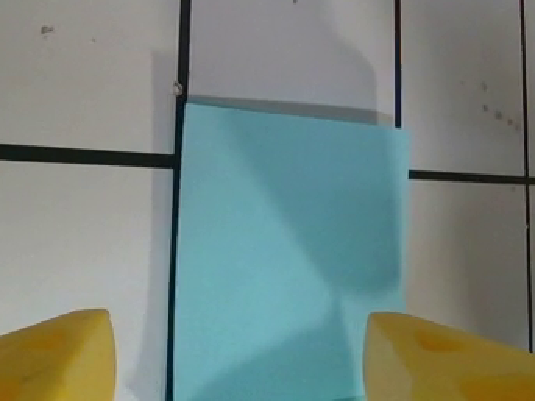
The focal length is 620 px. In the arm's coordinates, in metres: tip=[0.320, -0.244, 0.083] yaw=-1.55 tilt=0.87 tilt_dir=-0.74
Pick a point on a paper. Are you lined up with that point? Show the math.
Paper: at (287, 256)
Where the gripper would land if lowered vertically: (44, 285)
Error right in the image ~ 0.079 m
Error up in the image ~ 0.002 m
Image right, in the arm's axes = (cos(yaw), sin(yaw)) = (cos(-1.55), sin(-1.55)) = (0.021, -1.000)
Image up, in the arm's axes = (-sin(yaw), cos(yaw)) = (1.000, 0.021)
Move = error right * image right + error up * image up = 0.079 * (0.021, -1.000) + 0.002 * (1.000, 0.021) = (0.004, -0.079) m
Target = tip + move = (0.320, -0.244) + (0.004, -0.079) = (0.324, -0.323) m
Distance to move = sqrt(0.004**2 + (-0.079)**2) = 0.079 m
Lined up (within 0.02 m)? 0.079 >= 0.02, so no
